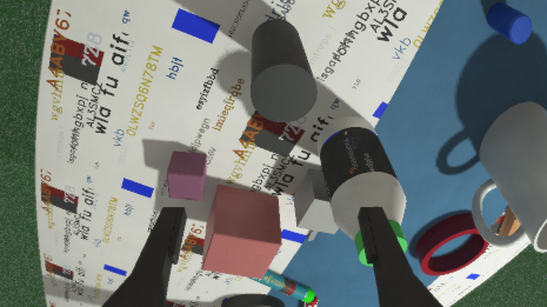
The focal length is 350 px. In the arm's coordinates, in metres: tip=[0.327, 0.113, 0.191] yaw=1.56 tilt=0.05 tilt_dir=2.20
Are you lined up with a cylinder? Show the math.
Cylinder: at (280, 73)
Where the gripper would land: (263, 63)
Error right in the image ≈ 0.007 m
Error up in the image ≈ 0.026 m (as if seen from straight overhead; perspective puts the point's pixel below the landing spot)
Image right, in the arm's axes = (cos(yaw), sin(yaw)) = (cos(1.56), sin(1.56)) = (0.011, 1.000)
Image up, in the arm's axes = (-sin(yaw), cos(yaw)) = (-1.000, 0.011)
Move = error right · image right + error up · image up = 0.007 · (0.011, 1.000) + 0.026 · (-1.000, 0.011) = (-0.026, 0.007) m
New position = tip + move = (0.327, 0.113) + (-0.026, 0.007) = (0.301, 0.120) m
Distance to move = √((-0.026)² + 0.007²) = 0.027 m
Lined up (within 0.02 m)? 0.027 ≥ 0.02, so no
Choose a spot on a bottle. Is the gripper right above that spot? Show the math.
Bottle: at (359, 178)
Where the gripper would land: (263, 63)
Error right in the image ≈ 0.057 m
Error up in the image ≈ -0.047 m
Image right, in the arm's axes = (cos(yaw), sin(yaw)) = (cos(1.56), sin(1.56)) = (0.011, 1.000)
Image up, in the arm's axes = (-sin(yaw), cos(yaw)) = (-1.000, 0.011)
Move = error right · image right + error up · image up = 0.057 · (0.011, 1.000) + (-0.047) · (-1.000, 0.011) = (0.048, 0.056) m
New position = tip + move = (0.327, 0.113) + (0.048, 0.056) = (0.375, 0.169) m
Distance to move = √(0.048² + 0.056²) = 0.074 m
Lined up (within 0.02 m)? 0.074 ≥ 0.02, so no
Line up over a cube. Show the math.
Cube: at (313, 204)
Where the gripper would land: (263, 63)
Error right in the image ≈ 0.036 m
Error up in the image ≈ -0.103 m
Image right, in the arm's axes = (cos(yaw), sin(yaw)) = (cos(1.56), sin(1.56)) = (0.011, 1.000)
Image up, in the arm's axes = (-sin(yaw), cos(yaw)) = (-1.000, 0.011)
Move = error right · image right + error up · image up = 0.036 · (0.011, 1.000) + (-0.103) · (-1.000, 0.011) = (0.103, 0.035) m
New position = tip + move = (0.327, 0.113) + (0.103, 0.035) = (0.430, 0.148) m
Distance to move = √(0.103² + 0.035²) = 0.109 m
Lined up to begin with (within 0.02 m)? 0.109 ≥ 0.02, so no
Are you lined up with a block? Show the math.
Block: at (187, 175)
Where the gripper would land: (263, 63)
Error right in the image ≈ -0.059 m
Error up in the image ≈ -0.077 m
Image right, in the arm's axes = (cos(yaw), sin(yaw)) = (cos(1.56), sin(1.56)) = (0.011, 1.000)
Image up, in the arm's axes = (-sin(yaw), cos(yaw)) = (-1.000, 0.011)
Move = error right · image right + error up · image up = -0.059 · (0.011, 1.000) + (-0.077) · (-1.000, 0.011) = (0.076, -0.060) m
New position = tip + move = (0.327, 0.113) + (0.076, -0.060) = (0.403, 0.053) m
Distance to move = √(0.076² + (-0.060)²) = 0.097 m
Lined up (within 0.02 m)? 0.097 ≥ 0.02, so no
